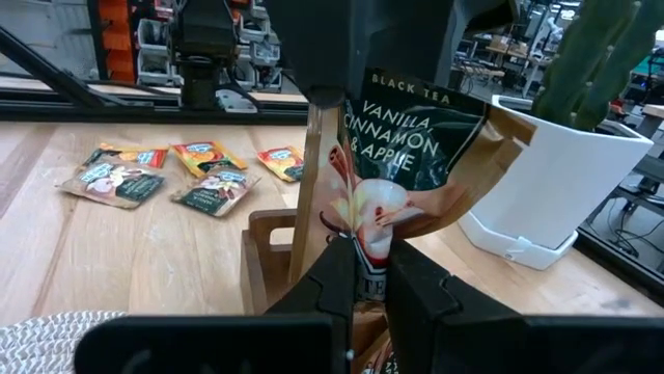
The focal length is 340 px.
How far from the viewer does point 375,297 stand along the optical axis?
91 mm

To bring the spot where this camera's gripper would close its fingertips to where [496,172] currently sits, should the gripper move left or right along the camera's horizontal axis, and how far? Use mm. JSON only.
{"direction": "right", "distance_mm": 33}

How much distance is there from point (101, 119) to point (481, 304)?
51.7 cm

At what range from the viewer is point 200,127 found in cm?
48.7

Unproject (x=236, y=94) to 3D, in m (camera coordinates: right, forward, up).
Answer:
(-0.158, 0.544, 0.153)

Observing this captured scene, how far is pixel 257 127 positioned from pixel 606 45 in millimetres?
425

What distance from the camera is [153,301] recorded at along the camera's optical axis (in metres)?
0.225

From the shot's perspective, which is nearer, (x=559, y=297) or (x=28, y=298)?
(x=28, y=298)

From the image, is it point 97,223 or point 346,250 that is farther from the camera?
point 97,223

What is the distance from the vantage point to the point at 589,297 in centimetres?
31.0

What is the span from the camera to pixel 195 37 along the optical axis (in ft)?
1.431

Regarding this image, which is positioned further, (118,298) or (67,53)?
(67,53)

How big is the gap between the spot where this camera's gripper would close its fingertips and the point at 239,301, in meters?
0.162

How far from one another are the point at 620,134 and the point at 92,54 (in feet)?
8.109

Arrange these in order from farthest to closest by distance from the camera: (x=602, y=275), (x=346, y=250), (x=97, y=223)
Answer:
(x=602, y=275)
(x=97, y=223)
(x=346, y=250)

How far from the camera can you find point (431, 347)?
0.201ft

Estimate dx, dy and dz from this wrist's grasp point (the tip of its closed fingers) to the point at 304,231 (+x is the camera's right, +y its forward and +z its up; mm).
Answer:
(-21, 8, 4)

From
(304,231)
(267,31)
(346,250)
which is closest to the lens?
(346,250)

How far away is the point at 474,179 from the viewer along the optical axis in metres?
0.091

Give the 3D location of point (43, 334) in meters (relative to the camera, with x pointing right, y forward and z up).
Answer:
(-0.163, 0.186, -0.082)

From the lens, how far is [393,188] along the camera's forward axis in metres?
0.092

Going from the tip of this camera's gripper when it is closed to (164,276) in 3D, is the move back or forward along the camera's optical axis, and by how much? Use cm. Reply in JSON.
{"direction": "forward", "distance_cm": 13.5}

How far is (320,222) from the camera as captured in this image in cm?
10.9

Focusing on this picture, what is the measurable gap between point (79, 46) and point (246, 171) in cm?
223.1

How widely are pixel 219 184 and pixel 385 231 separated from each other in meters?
0.294

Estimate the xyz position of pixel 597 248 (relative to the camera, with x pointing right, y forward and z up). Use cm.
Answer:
(28.5, 35.9, -6.6)

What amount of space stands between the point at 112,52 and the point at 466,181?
2.407m
